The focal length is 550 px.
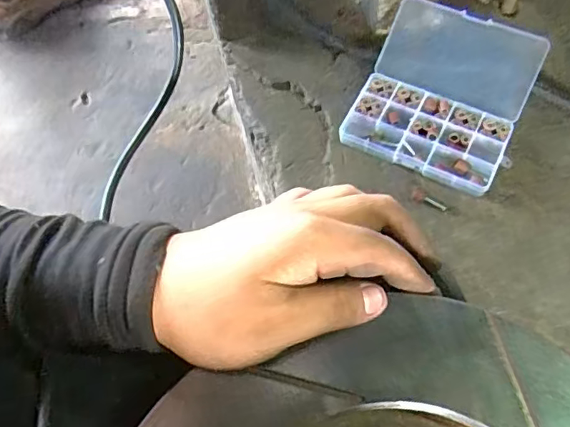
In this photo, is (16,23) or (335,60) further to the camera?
(16,23)

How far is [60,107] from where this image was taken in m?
0.980

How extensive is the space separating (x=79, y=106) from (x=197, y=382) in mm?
844

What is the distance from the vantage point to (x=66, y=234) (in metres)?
0.248

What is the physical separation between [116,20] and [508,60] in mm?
756

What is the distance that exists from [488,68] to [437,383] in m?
0.463

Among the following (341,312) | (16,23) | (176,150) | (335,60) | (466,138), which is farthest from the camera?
(16,23)

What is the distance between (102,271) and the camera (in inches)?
9.27

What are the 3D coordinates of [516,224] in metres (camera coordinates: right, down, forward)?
(0.237, 0.011, 0.551)

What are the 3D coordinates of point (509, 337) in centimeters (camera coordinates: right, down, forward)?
(10.1, 5.6, 24.4)

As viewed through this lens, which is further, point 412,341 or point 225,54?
point 225,54

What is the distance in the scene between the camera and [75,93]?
98.0 centimetres

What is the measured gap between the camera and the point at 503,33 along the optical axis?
0.594 m

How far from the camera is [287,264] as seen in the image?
22.1cm

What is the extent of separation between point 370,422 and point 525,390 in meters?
0.070

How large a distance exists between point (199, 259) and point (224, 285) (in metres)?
0.020

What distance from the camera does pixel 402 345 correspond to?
9.65 inches

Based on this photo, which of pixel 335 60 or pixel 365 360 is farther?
pixel 335 60

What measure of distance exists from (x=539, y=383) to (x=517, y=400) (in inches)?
0.52

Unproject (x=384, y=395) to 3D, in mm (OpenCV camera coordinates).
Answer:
(43, 79, 236)

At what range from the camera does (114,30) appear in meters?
1.045

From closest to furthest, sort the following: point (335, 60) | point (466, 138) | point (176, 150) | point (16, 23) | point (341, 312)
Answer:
1. point (341, 312)
2. point (466, 138)
3. point (335, 60)
4. point (176, 150)
5. point (16, 23)

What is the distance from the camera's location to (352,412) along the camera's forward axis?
238mm
